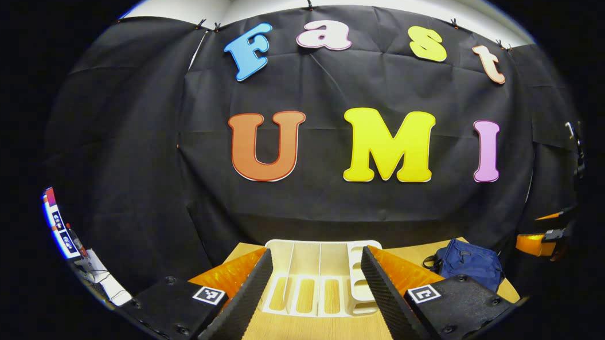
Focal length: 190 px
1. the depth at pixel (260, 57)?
602 millimetres
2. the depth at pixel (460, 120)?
471 millimetres
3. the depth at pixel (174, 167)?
676 millimetres
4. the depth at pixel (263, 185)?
653 millimetres
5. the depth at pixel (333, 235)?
634 millimetres
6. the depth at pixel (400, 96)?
521 millimetres
